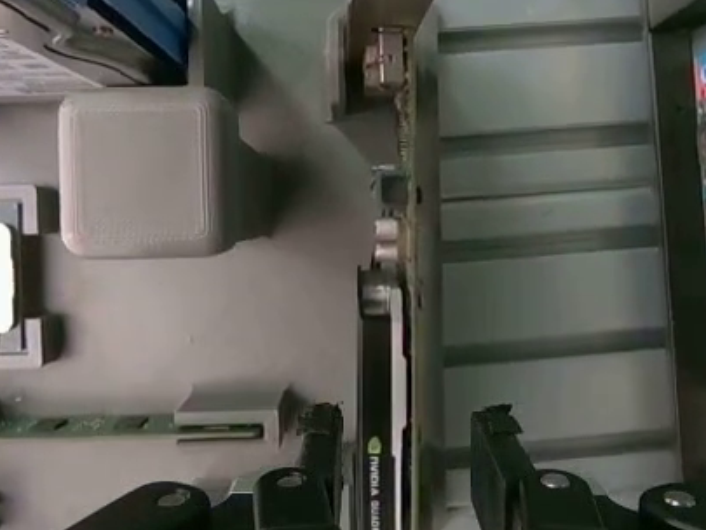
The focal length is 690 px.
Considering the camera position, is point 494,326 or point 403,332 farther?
point 494,326

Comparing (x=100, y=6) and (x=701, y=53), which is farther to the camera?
(x=701, y=53)

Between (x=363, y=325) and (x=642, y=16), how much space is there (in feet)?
0.528

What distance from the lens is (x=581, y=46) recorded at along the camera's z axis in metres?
0.254

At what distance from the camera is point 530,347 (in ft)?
0.867

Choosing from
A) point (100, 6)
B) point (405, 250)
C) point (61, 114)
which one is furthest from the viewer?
point (405, 250)

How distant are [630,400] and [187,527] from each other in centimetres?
21.3

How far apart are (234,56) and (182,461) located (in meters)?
0.152

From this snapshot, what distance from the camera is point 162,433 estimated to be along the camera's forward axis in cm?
23.8

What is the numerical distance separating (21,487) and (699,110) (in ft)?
0.933

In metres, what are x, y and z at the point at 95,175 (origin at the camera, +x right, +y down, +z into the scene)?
(-0.043, -0.015, 0.115)

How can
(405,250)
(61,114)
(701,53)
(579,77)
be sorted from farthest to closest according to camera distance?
(579,77) → (701,53) → (405,250) → (61,114)

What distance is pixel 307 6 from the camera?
251mm

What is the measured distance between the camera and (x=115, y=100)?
115mm

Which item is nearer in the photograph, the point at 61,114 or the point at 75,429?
the point at 61,114

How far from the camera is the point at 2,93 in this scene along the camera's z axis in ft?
0.744

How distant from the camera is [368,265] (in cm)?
25.8

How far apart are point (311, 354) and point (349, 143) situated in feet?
0.263

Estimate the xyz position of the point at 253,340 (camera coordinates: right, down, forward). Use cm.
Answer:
(-3.7, 2.8, 26.0)

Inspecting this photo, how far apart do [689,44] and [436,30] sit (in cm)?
9.1

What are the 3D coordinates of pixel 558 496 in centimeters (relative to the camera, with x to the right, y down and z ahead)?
(3.0, 3.4, 10.3)

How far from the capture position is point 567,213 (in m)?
0.260

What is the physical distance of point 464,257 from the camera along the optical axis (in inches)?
10.32
